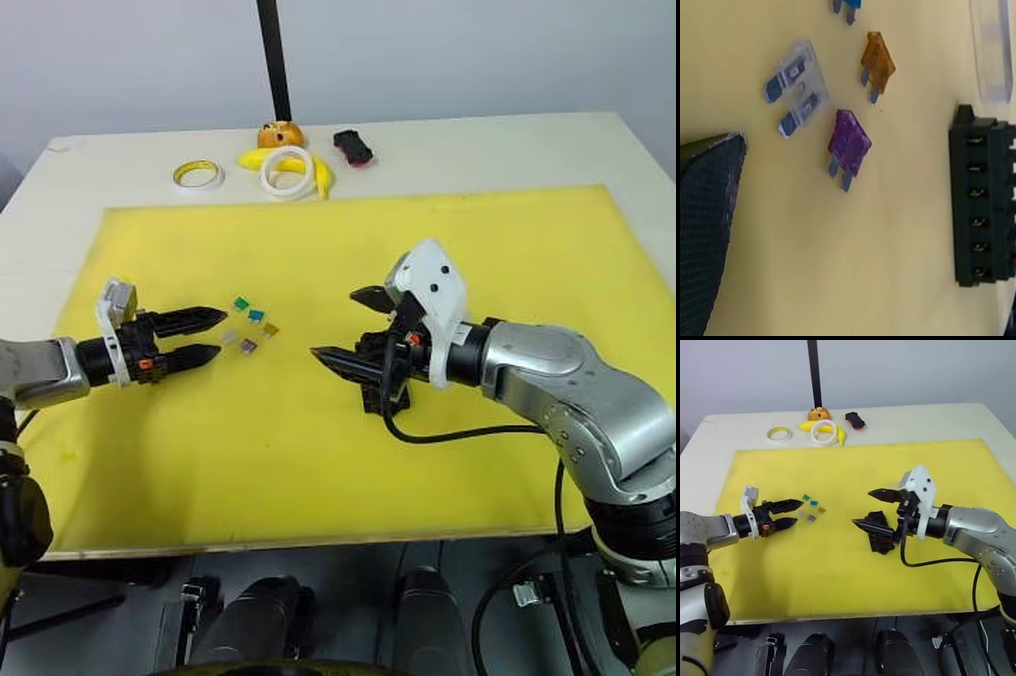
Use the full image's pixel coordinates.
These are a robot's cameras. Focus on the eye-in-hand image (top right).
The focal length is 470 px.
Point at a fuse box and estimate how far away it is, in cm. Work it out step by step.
Pixel: (984, 205)
Endpoints: (981, 119), (987, 283)
Size in pixels = sqrt((987 - 981)**2 + (283 - 119)**2) = 164 px
Real size ~ 9.5 cm
Distance from the camera = focal length * real size / size in pixels = 470 * 9.5 / 164 = 27.2 cm
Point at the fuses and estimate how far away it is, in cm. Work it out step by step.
Pixel: (848, 147)
Endpoints: (841, 181), (856, 118)
Size in pixels = sqrt((856 - 841)**2 + (181 - 118)**2) = 65 px
Real size ~ 1.9 cm
Distance from the camera = focal length * real size / size in pixels = 470 * 1.9 / 65 = 13.7 cm
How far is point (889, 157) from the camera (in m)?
0.177
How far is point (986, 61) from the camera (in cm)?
35.1
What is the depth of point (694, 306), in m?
0.071
